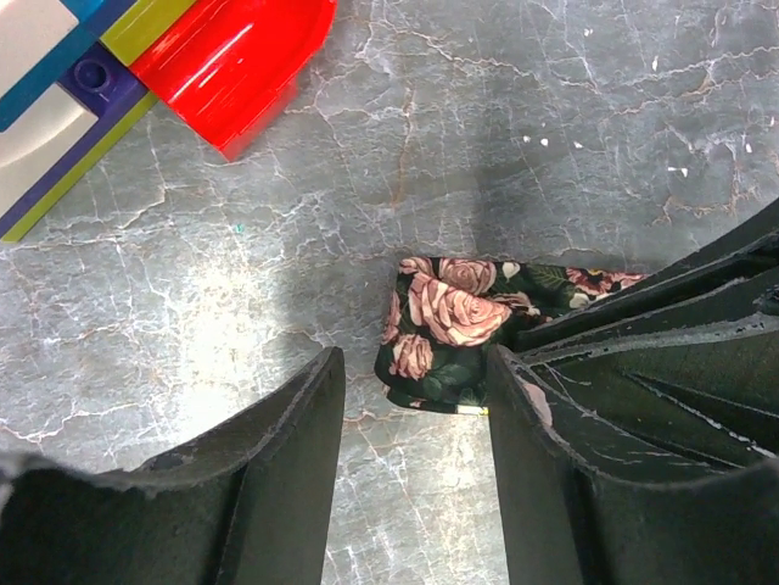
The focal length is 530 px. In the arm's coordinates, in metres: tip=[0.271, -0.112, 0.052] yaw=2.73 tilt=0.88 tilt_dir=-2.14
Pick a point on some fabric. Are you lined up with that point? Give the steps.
Fabric: pixel (468, 304)
Spot straight below the gripper: (406, 354)
Gap right in the picture ≈ 0.018 m
Gap up in the picture ≈ 0.016 m
Picture right, in the arm's axes = (cos(yaw), sin(yaw)) = (cos(2.73), sin(2.73)) = (-0.916, 0.400)
Picture up, in the arm's axes = (-sin(yaw), cos(yaw)) = (-0.400, -0.916)
Move = gap right · picture right + gap up · picture up = 0.018 · (-0.916, 0.400) + 0.016 · (-0.400, -0.916) = (-0.023, -0.007) m
Target = tip + move = (0.271, -0.112) + (-0.023, -0.007) = (0.248, -0.119) m
Length of the move = √((-0.023)² + (-0.007)²) = 0.024 m
Lined up (within 0.02 m)? 0.024 ≥ 0.02, so no
